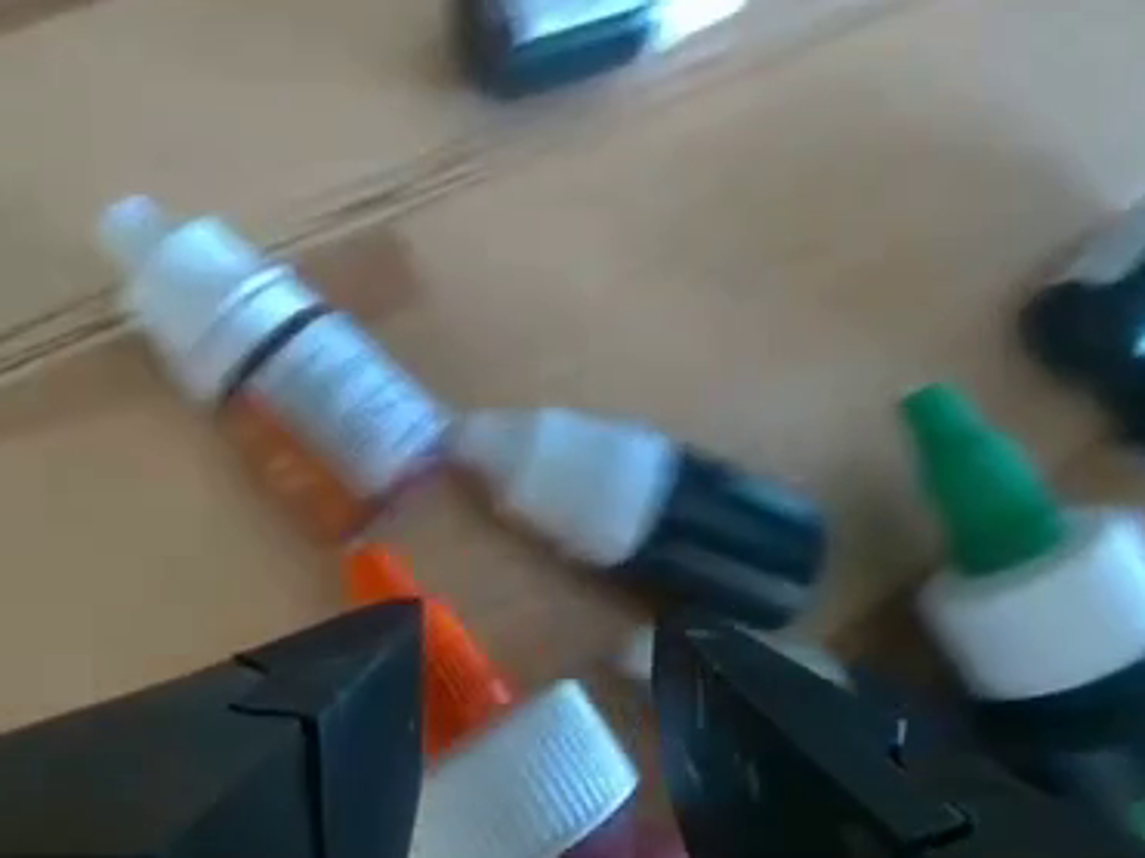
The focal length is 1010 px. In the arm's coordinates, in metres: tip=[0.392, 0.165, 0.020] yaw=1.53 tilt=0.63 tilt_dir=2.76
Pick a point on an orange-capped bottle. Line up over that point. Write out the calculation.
Orange-capped bottle: pixel (516, 794)
Going straight down, the gripper lands at: (494, 658)
Error right in the picture ≈ -0.004 m
Error up in the picture ≈ -0.016 m
Picture right, in the arm's axes = (cos(yaw), sin(yaw)) = (cos(1.53), sin(1.53)) = (0.041, 0.999)
Picture up, in the arm's axes = (-sin(yaw), cos(yaw)) = (-0.999, 0.041)
Move = error right × picture right + error up × picture up = -0.004 × (0.041, 0.999) + (-0.016) × (-0.999, 0.041) = (0.016, -0.005) m
Goal = tip + move = (0.392, 0.165) + (0.016, -0.005) = (0.408, 0.160) m
Length of the move = √(0.016² + (-0.005)²) = 0.017 m
Lined up before the move (within 0.02 m)? 0.017 < 0.02, so yes
